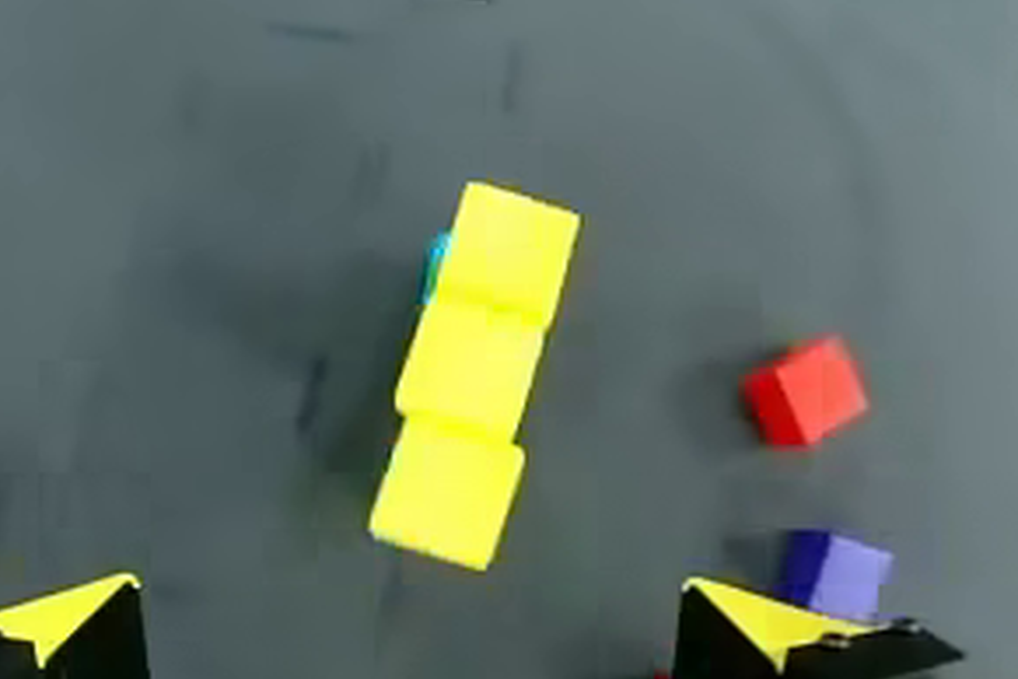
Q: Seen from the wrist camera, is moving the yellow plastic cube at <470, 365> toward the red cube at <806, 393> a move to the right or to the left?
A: right
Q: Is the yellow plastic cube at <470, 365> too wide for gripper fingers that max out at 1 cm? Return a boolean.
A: true
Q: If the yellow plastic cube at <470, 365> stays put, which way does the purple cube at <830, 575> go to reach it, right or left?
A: left
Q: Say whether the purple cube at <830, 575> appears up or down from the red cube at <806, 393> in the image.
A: down
